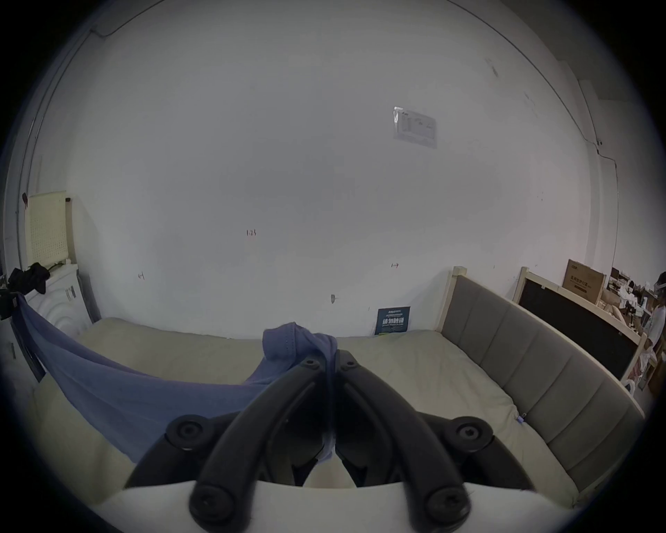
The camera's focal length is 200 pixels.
| pixel (374, 310) camera range | 0.900m |
| camera proximity pixel (290, 187) vs pixel (390, 231) | Pixel (290, 187) |
| farther of pixel (421, 268) and pixel (198, 356) | Pixel (421, 268) |
| pixel (435, 282) z distance from camera | 0.916m |
| pixel (210, 150) camera distance | 0.598m |
| Distance (pixel (198, 356), pixel (210, 150)) | 0.823m |
